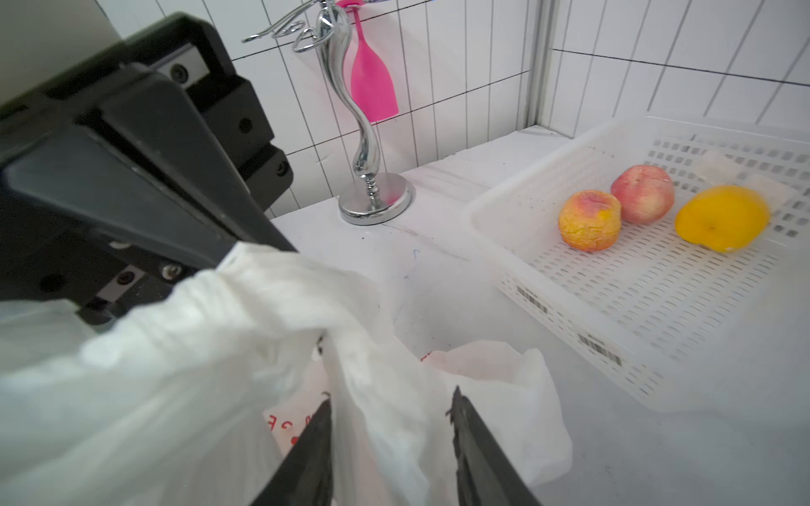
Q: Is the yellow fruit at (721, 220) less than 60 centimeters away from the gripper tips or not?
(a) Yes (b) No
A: a
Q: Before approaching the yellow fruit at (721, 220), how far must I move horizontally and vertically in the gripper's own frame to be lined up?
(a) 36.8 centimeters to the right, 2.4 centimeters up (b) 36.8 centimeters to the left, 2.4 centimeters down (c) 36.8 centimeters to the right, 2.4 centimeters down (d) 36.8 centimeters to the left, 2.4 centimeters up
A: c
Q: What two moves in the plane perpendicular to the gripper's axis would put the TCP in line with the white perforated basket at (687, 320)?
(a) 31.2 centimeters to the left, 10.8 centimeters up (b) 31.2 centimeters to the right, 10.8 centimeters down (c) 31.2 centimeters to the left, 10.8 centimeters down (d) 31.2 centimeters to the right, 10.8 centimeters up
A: b
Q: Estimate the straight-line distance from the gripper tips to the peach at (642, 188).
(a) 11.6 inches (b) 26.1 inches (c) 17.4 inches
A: c
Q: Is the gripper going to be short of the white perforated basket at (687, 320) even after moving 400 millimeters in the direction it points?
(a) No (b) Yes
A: a
